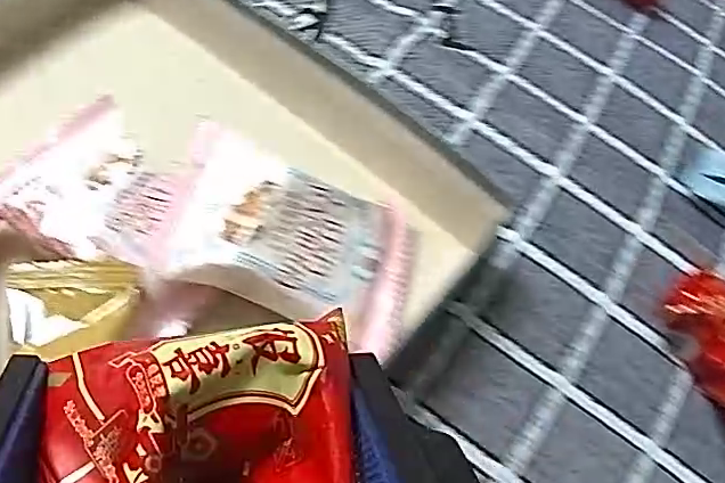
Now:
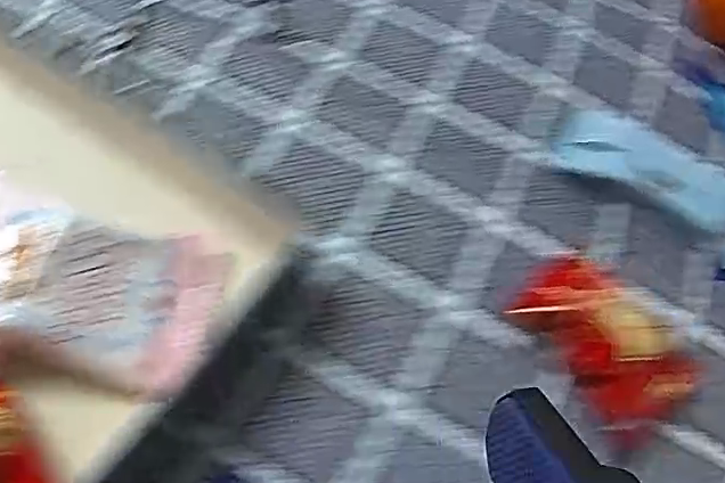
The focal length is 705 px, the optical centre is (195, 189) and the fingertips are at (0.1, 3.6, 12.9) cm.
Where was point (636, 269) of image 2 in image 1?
out of view
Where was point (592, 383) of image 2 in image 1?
[712, 382]
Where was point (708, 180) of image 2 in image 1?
out of view
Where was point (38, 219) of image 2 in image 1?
[260, 169]
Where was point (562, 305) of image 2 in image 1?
[704, 307]
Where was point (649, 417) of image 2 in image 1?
out of view
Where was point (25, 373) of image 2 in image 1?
[236, 315]
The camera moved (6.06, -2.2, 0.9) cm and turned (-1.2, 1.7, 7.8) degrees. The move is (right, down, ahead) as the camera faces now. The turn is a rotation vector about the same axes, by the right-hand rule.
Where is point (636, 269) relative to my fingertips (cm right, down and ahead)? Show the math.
Same point in image 1: out of view, so can't triangulate
Depth by eye ≈ 21.6 cm
Right of the camera ≈ 15.8 cm
Down from the camera ≈ 2.9 cm
From the fingertips = (right, down, depth) - fingertips = (15.8, 2.9, 21.6) - (0.1, 3.6, 12.9) = (15.7, -0.7, 8.7) cm
Is that point where the fingertips would close? no
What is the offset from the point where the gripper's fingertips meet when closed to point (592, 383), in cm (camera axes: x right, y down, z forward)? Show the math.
Same point in image 1: (712, 382)
Lens distortion: too large to triangulate
Depth by eye ≈ 19.0 cm
Right of the camera ≈ 12.4 cm
Down from the camera ≈ 6.1 cm
From the fingertips = (right, down, depth) - fingertips = (12.4, 6.1, 19.0) - (0.1, 3.6, 12.9) = (12.3, 2.5, 6.1) cm
Is that point where the fingertips would close? no
